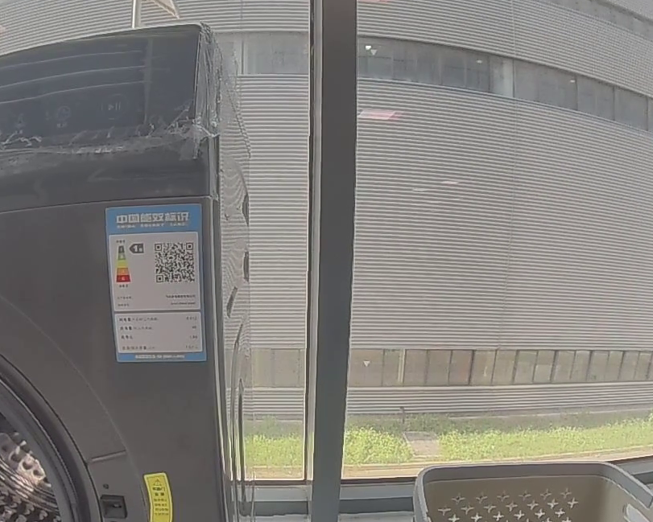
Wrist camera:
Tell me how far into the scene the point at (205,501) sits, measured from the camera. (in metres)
0.291 m

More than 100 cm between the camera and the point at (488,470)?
no

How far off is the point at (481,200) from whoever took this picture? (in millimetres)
945 mm

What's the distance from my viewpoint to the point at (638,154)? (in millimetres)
989 mm

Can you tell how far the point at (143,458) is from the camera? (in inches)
11.1 in

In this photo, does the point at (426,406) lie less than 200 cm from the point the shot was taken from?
yes

